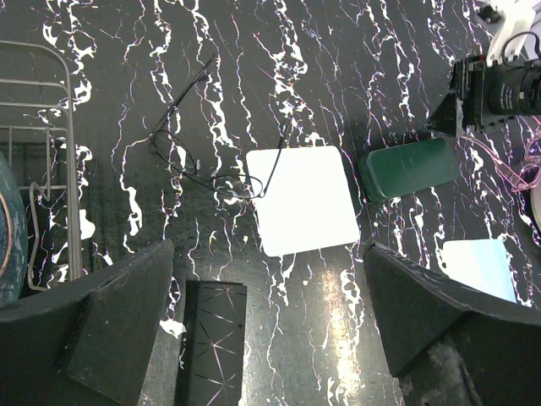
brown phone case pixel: brown phone case not found
lens-to-spot at (495,189) distance: 565 mm
